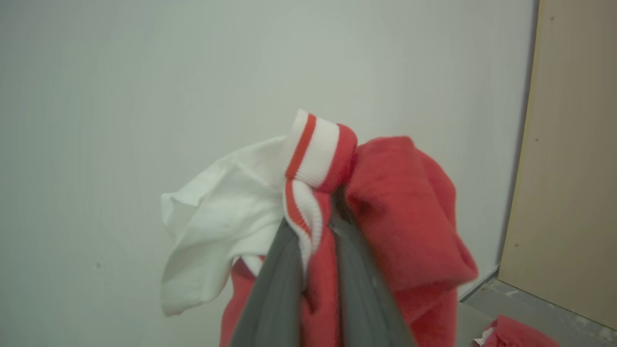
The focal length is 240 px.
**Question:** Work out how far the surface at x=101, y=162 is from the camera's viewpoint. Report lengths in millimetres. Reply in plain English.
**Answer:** Measured from the camera, the surface at x=101, y=162 is 310 millimeters away.

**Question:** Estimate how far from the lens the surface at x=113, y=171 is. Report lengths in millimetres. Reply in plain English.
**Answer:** The camera is separated from the surface at x=113, y=171 by 319 millimeters.

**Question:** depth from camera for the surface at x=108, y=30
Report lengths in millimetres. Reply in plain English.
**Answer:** The surface at x=108, y=30 has a depth from the camera of 276 millimeters.

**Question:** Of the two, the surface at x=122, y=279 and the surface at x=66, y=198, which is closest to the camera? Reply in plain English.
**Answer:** In the comparison between the surface at x=122, y=279 and the surface at x=66, y=198, the closer to the camera is the surface at x=66, y=198.

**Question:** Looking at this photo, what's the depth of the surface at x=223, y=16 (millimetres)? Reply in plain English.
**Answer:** The distance from the camera to the surface at x=223, y=16 is 335 millimeters.

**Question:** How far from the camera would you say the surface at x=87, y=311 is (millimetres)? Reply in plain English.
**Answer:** The surface at x=87, y=311 has a depth from the camera of 316 millimeters.

